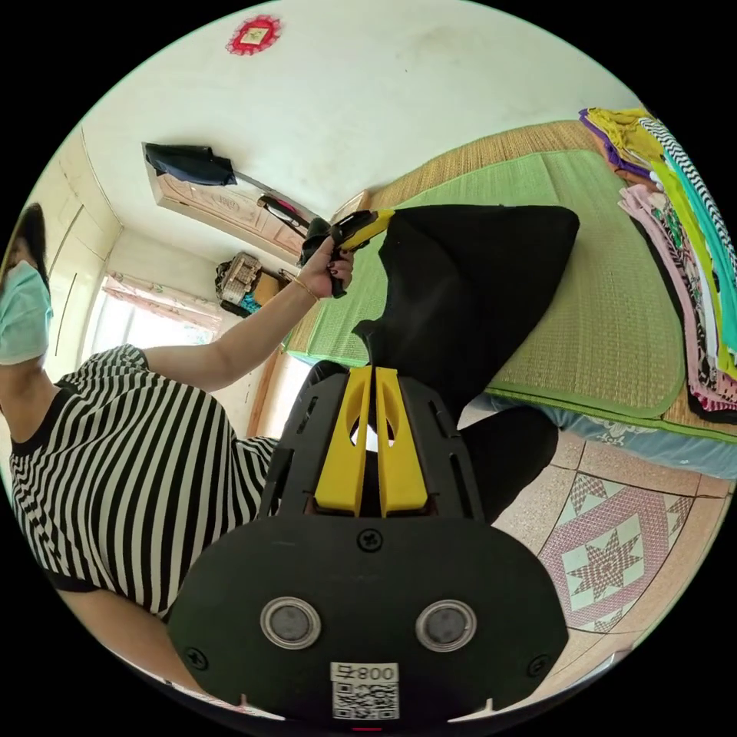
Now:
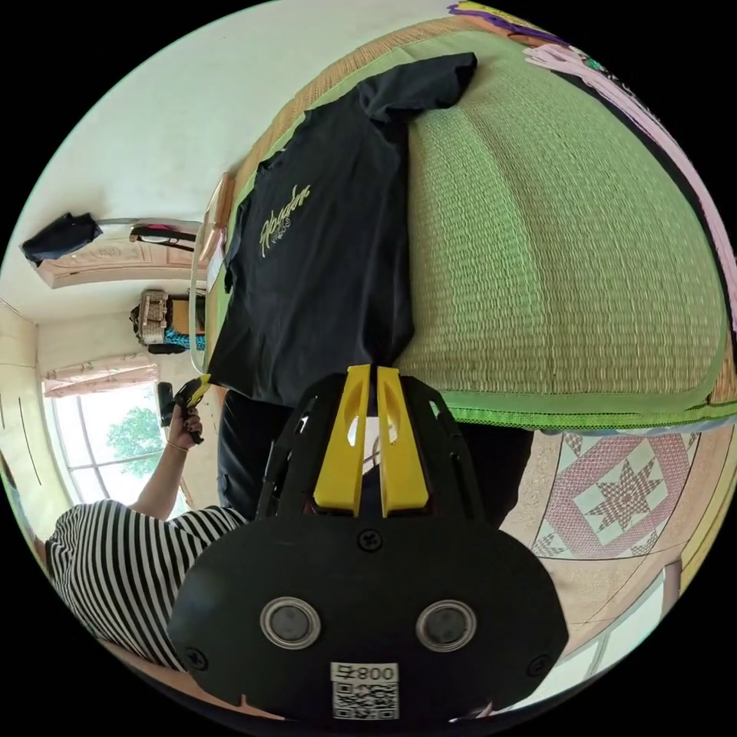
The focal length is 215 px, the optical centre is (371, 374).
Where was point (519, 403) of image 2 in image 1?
[558, 395]
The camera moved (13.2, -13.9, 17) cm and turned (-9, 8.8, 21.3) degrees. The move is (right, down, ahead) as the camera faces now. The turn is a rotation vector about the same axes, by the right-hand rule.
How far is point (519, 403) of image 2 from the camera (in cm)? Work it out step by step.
Same point in image 1: (558, 395)
Lens distortion: too large to triangulate
Depth by eye ≈ 14.1 cm
